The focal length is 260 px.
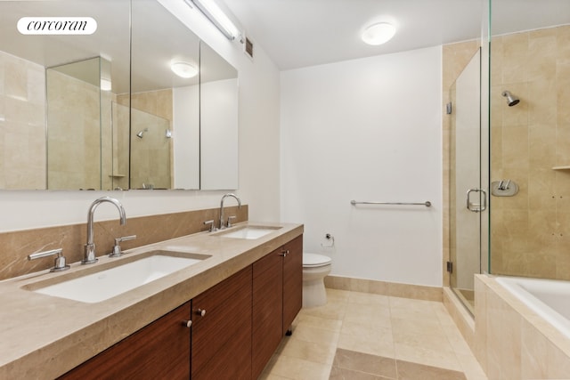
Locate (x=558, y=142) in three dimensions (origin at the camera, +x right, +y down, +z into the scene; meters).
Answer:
(2.08, -0.36, 1.96)

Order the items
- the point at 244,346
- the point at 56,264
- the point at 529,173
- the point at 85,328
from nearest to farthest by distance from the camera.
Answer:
the point at 85,328 < the point at 56,264 < the point at 244,346 < the point at 529,173

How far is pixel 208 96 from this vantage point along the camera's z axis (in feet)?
5.71

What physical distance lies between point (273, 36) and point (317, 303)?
2.34 m

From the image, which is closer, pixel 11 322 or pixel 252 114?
pixel 11 322

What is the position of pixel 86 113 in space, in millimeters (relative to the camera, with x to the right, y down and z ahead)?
(-771, -298, 1009)

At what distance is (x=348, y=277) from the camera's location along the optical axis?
8.62ft

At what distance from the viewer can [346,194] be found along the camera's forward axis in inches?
104

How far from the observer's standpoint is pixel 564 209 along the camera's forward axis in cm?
195

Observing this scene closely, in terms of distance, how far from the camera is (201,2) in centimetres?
154

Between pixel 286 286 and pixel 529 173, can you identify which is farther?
pixel 529 173

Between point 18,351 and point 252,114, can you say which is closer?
point 18,351

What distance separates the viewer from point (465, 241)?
2090 millimetres

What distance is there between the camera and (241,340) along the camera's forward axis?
3.50ft

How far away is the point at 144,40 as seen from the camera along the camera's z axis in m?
1.28

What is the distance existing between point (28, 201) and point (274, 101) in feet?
7.43

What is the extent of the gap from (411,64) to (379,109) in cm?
49

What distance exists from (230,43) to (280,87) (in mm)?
1032

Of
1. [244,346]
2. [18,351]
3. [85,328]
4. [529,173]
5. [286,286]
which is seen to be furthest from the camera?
[529,173]

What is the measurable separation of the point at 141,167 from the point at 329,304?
1894 millimetres

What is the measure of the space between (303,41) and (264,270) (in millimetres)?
2020

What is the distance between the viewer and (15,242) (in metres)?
0.77

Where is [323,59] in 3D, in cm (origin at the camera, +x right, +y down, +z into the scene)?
(39, -133, 262)
